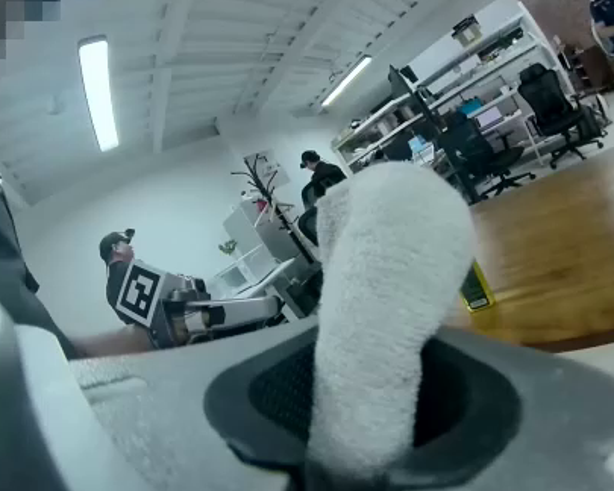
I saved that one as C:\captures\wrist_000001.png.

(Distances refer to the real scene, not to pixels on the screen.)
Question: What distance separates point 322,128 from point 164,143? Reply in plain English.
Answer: Point 322,128 and point 164,143 sit about 2.78 m from each other.

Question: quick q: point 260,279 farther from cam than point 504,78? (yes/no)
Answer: No.

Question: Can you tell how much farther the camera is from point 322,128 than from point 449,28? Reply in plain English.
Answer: How much farther point 322,128 is than point 449,28 from the camera: 1.98 m.

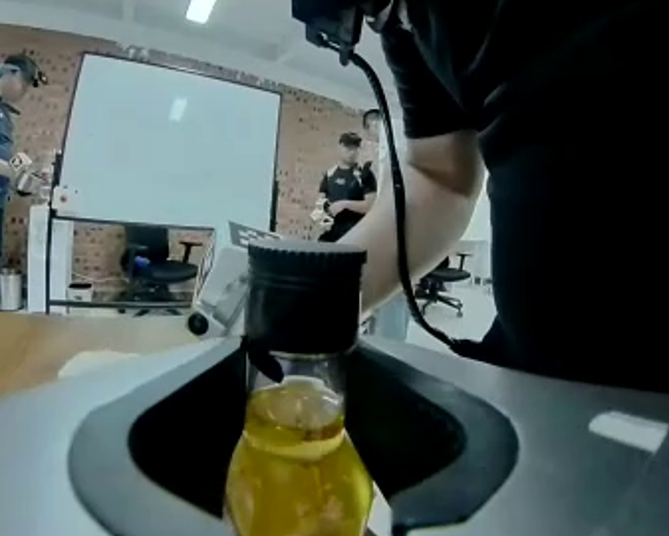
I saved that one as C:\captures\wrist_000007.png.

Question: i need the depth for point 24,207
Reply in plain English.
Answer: From the lens, point 24,207 is about 1.74 m away.

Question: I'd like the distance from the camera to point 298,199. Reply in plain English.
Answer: From the viewpoint of this photo, point 298,199 is 3.53 m away.

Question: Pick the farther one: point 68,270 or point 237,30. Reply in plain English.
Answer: When point 68,270 and point 237,30 are compared by camera distance, the farther is point 237,30.

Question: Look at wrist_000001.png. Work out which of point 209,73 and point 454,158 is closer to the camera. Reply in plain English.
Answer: When point 209,73 and point 454,158 are compared by distance to the camera, the closer is point 454,158.

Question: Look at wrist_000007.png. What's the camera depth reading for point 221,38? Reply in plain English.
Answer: The range from the camera to point 221,38 is 2.55 m.

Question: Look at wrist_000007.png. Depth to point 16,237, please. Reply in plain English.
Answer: From the lens, point 16,237 is about 1.74 m away.

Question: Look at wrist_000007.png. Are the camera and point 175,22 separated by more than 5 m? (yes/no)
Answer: No.

